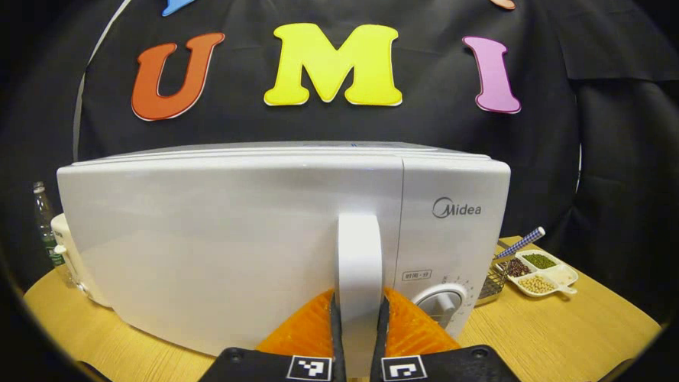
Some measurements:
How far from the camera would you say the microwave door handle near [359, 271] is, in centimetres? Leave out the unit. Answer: 10.1
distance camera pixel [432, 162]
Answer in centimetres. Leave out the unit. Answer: 11.2
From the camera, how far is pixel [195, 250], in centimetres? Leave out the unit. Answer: 12.0
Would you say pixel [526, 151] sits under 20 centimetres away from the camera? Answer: nope
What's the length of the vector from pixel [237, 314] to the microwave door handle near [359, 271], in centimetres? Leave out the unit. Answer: 9.7
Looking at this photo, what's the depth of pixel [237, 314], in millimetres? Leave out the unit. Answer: 131
